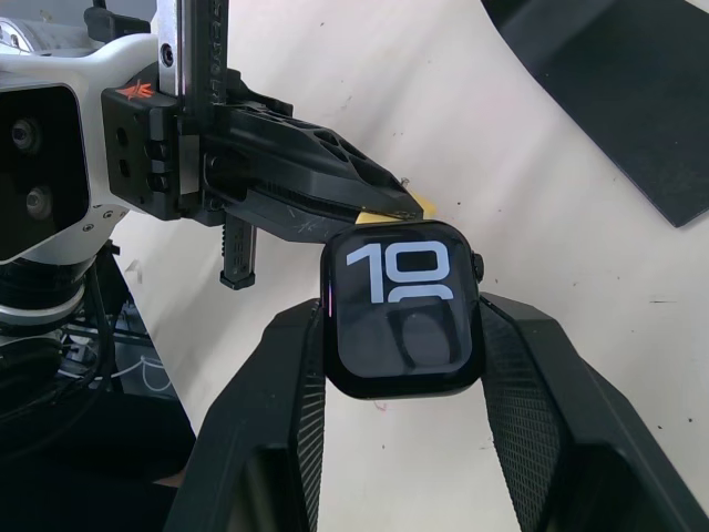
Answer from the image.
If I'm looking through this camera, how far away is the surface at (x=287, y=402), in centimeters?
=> 6.4
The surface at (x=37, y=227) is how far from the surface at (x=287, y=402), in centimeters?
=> 9.7
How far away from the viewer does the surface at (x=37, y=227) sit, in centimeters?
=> 11.6
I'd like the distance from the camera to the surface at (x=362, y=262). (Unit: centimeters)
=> 9.8
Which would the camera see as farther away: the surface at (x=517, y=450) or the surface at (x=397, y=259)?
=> surface at (x=397, y=259)
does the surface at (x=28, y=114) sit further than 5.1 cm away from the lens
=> Yes
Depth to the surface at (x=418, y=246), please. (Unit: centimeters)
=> 9.8
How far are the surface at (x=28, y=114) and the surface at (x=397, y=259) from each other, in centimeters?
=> 10.0
